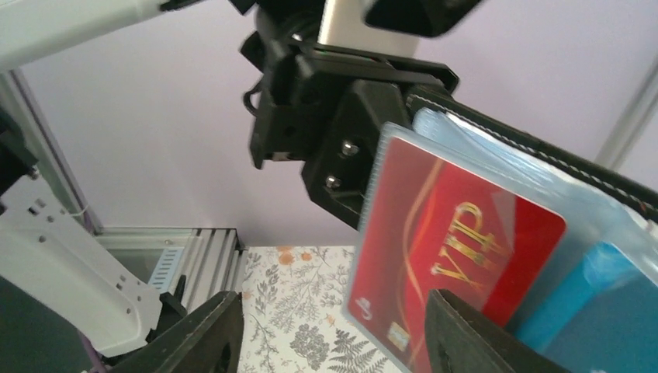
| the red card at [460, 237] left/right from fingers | Right by 3.5 centimeters. |
